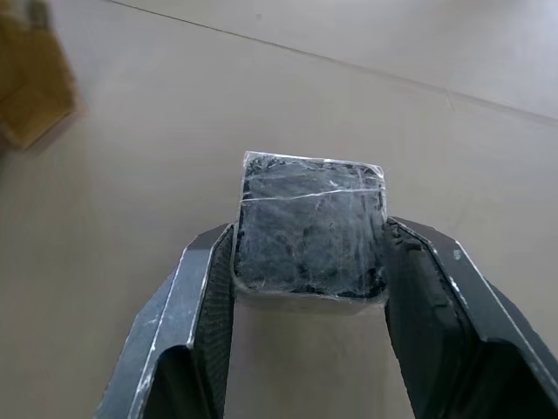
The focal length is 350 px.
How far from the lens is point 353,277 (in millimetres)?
91

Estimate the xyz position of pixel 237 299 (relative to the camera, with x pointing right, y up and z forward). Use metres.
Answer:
(-0.011, -0.026, 0.101)

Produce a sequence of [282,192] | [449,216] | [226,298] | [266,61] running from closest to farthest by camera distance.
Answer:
[226,298] → [282,192] → [449,216] → [266,61]

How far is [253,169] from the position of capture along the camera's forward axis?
0.352ft

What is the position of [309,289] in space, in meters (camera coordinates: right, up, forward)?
(0.009, -0.021, 0.089)

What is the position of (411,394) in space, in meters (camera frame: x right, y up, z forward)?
(0.029, -0.039, 0.073)

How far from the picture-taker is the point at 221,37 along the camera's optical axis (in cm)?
17.8

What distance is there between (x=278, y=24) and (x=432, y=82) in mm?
91

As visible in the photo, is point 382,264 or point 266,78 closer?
point 382,264

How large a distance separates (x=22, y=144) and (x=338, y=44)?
15.9cm

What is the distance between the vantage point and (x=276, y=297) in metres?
0.09

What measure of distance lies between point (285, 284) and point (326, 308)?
18mm

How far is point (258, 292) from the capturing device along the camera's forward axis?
8.8 centimetres

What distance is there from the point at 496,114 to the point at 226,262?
176 millimetres

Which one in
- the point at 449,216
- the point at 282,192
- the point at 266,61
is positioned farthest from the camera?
the point at 266,61

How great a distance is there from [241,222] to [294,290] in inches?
0.95

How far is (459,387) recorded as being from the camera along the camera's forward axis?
0.06 m

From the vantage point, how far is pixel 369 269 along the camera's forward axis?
0.09 m

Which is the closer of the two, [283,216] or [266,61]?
[283,216]

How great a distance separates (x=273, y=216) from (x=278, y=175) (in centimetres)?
1.5

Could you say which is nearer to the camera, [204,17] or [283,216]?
[283,216]

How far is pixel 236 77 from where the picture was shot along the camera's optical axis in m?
0.17

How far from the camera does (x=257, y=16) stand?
0.627 ft
